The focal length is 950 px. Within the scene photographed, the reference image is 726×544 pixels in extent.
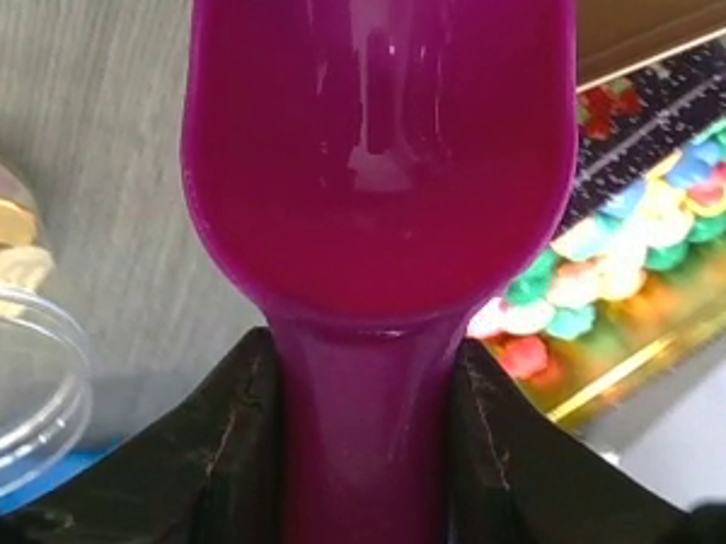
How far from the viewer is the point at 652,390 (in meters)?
0.617

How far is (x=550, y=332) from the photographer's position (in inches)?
16.82

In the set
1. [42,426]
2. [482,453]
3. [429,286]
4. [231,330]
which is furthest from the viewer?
[231,330]

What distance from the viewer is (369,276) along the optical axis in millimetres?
117

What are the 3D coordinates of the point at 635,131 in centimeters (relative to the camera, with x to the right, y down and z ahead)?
(7.9, -4.0, 27.0)

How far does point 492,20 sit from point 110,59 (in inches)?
5.41

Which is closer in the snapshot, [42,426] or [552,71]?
[552,71]

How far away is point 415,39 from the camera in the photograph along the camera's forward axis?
11.9cm

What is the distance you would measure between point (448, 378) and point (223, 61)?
49 millimetres

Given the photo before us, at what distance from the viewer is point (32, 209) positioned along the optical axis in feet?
0.800

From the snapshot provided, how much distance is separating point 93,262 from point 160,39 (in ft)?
0.282

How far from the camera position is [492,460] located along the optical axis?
0.299ft

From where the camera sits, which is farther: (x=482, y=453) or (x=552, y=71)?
(x=552, y=71)

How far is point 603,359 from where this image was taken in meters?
0.437

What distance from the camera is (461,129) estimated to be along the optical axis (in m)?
0.120

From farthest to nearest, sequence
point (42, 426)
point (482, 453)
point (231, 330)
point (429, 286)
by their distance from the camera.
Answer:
point (231, 330) → point (42, 426) → point (429, 286) → point (482, 453)

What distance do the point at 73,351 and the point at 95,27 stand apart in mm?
137

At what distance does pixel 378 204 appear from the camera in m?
0.120

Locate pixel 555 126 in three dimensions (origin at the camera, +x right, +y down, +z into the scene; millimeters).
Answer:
(24, -18, 119)

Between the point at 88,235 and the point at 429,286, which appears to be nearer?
the point at 429,286

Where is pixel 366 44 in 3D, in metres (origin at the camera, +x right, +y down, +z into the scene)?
(0.001, -0.029, 0.119)

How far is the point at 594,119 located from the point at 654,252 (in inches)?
5.68
